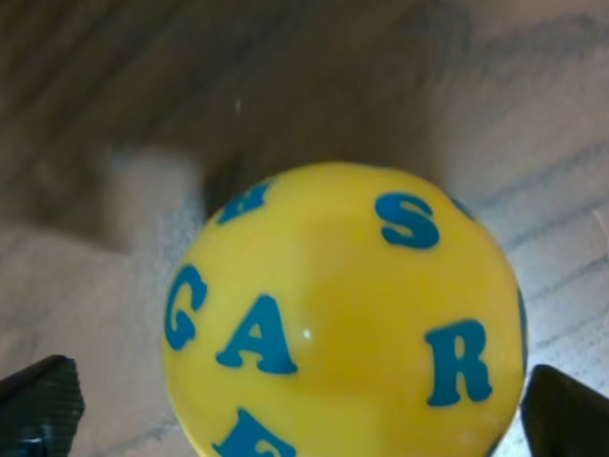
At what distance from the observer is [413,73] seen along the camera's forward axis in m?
0.107

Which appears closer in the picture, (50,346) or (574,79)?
(574,79)

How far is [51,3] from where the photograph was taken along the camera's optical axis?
100mm

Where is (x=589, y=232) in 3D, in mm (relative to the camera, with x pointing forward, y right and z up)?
(122, 73, -1)

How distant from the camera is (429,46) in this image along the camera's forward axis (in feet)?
0.344

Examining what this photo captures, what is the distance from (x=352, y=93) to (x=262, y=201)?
47mm

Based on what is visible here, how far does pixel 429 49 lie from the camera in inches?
4.14

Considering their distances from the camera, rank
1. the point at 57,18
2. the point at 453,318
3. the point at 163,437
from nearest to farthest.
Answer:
the point at 453,318 < the point at 57,18 < the point at 163,437

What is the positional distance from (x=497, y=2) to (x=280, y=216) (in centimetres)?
7.2

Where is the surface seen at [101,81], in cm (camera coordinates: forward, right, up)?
(10.7, -4.6, 3.4)

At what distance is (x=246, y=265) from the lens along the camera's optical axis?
0.220ft

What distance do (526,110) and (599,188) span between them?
0.028 meters

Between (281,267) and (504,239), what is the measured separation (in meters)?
0.079

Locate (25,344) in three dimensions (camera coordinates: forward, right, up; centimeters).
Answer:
(13.3, -7.9, -3.3)

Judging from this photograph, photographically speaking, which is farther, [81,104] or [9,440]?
[81,104]

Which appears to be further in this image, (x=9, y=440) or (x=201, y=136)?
(x=201, y=136)

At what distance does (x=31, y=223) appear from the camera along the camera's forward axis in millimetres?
119

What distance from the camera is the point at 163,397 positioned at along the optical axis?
14.0 cm

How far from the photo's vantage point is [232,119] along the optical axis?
0.110 m

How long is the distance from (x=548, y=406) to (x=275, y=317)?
0.057m

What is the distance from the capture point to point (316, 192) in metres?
0.071

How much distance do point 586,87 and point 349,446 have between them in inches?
3.79

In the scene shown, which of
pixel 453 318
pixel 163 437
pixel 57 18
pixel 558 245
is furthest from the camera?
pixel 163 437
